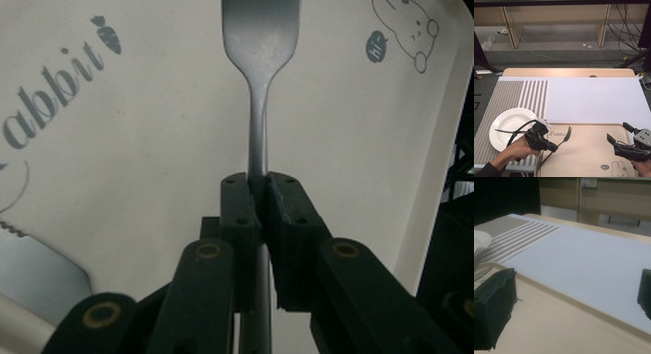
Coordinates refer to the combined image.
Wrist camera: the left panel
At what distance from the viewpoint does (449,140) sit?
24.0 centimetres

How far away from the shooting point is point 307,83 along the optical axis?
0.203m

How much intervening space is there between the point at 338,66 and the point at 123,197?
0.166 metres

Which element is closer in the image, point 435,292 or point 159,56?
point 159,56

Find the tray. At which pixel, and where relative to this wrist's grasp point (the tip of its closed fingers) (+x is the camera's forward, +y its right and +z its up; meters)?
(154, 146), offset (0.037, -0.046, 0.022)

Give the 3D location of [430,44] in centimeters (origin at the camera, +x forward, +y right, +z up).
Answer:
(27.6, 16.5, 11.4)

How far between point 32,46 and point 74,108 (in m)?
0.031

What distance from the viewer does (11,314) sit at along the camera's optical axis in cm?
11.0

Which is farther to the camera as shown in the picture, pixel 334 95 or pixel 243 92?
pixel 334 95

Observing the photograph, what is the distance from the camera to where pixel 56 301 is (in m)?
0.118

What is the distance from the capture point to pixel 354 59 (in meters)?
0.229

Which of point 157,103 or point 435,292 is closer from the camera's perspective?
point 157,103

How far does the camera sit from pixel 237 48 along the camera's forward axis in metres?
0.089

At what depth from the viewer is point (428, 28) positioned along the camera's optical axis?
280 millimetres

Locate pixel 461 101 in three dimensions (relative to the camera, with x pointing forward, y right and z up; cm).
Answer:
(25.7, 17.9, 6.1)

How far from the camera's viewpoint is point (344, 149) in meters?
0.206

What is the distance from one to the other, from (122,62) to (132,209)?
7.1cm

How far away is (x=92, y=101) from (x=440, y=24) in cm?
30.6

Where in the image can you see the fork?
(261, 44)
